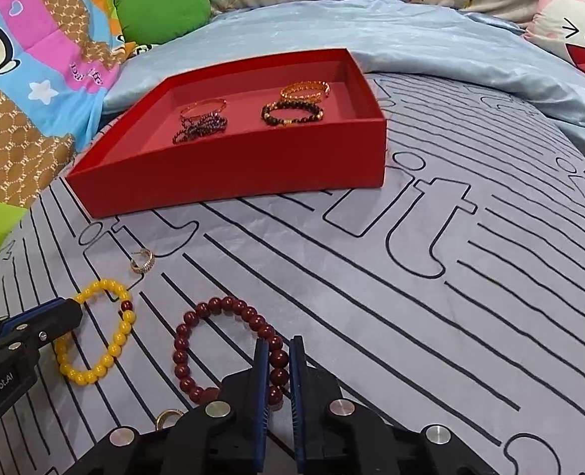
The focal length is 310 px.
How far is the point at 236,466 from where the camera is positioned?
0.178 ft

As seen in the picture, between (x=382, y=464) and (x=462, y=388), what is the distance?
0.086 meters

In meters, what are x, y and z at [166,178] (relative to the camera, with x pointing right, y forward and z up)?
(-0.087, 0.202, 0.043)

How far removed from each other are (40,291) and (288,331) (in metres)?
0.207

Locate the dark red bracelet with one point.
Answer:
[229,351]

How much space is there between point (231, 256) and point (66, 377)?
0.130 meters

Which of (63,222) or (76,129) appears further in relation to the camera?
(76,129)

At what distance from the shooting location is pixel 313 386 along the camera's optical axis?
7.9 centimetres

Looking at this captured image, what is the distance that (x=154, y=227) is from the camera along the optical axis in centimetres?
21.2

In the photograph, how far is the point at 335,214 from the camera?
0.632 feet

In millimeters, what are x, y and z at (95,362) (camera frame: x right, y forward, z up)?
(-114, 142, -69)

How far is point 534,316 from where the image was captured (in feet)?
0.408

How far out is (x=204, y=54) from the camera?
47.5 cm

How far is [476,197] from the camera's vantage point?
0.189m

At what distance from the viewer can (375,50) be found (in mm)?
366

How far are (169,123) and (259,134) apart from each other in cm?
23.5

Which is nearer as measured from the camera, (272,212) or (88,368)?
(88,368)

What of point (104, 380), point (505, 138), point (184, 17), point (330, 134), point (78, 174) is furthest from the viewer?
point (184, 17)
